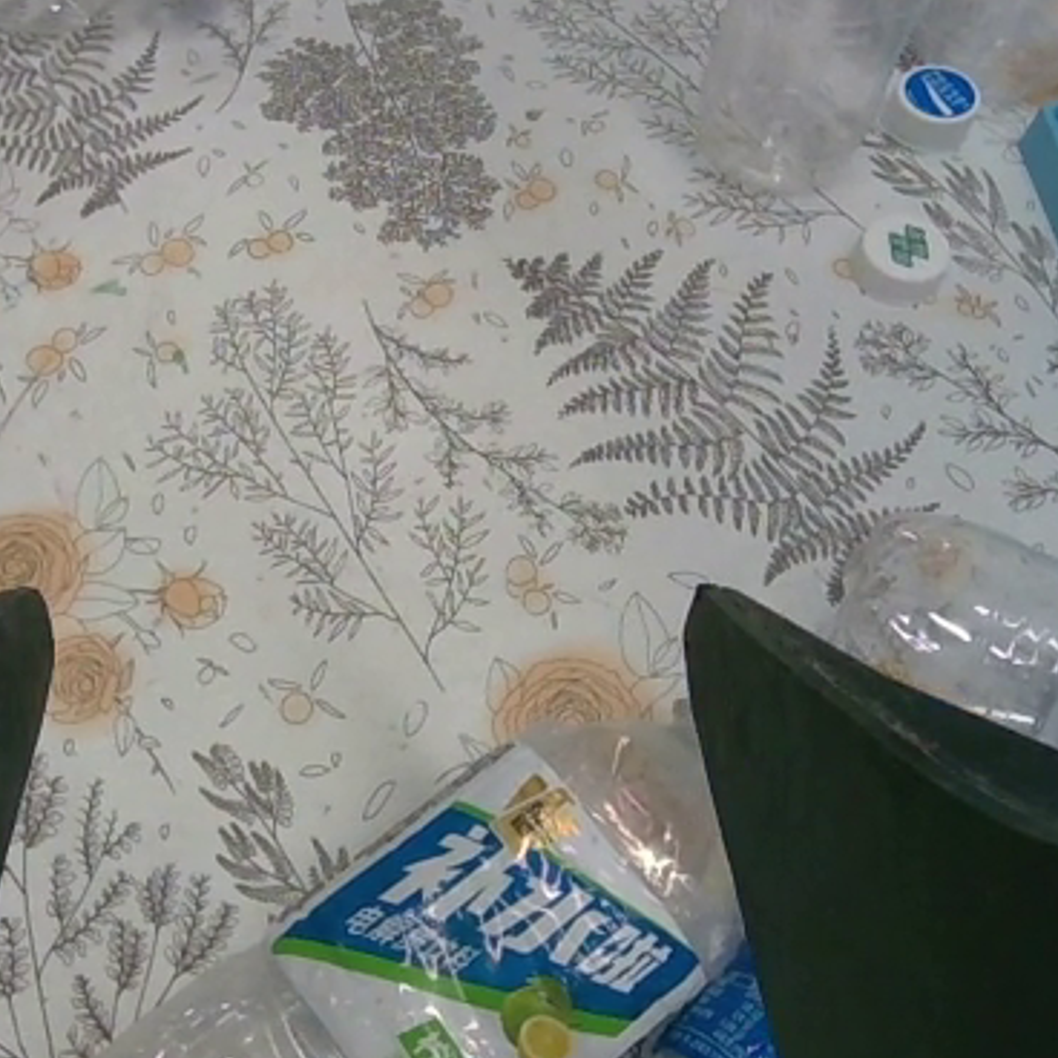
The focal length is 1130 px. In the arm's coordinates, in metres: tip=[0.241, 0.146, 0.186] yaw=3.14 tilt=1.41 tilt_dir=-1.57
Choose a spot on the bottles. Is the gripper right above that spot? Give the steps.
Bottles: at (507, 932)
Where the gripper would land: (392, 824)
Error right in the image ≈ 0.023 m
Error up in the image ≈ -0.024 m
Image right, in the arm's axes = (cos(yaw), sin(yaw)) = (cos(3.14), sin(3.14)) = (-1.000, 0.002)
Image up, in the arm's axes = (-sin(yaw), cos(yaw)) = (-0.002, -1.000)
Move = error right · image right + error up · image up = 0.023 · (-1.000, 0.002) + (-0.024) · (-0.002, -1.000) = (-0.023, 0.024) m
New position = tip + move = (0.241, 0.146) + (-0.023, 0.024) = (0.218, 0.170) m
Distance to move = √((-0.023)² + 0.024²) = 0.033 m
Lined up (within 0.02 m)? 0.033 ≥ 0.02, so no
